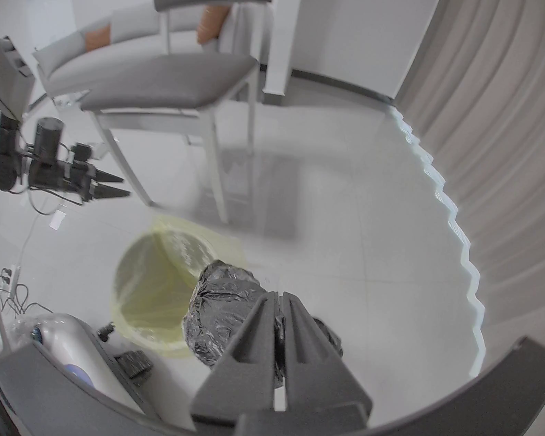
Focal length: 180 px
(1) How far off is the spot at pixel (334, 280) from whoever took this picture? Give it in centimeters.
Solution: 55.8 centimeters.
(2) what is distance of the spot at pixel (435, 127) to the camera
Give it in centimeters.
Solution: 86.5 centimeters.
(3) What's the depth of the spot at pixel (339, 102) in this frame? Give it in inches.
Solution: 49.3 inches.
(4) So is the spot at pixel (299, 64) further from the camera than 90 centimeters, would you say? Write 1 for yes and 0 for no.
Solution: 1
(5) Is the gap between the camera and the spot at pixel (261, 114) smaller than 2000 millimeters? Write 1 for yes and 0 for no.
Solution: 1
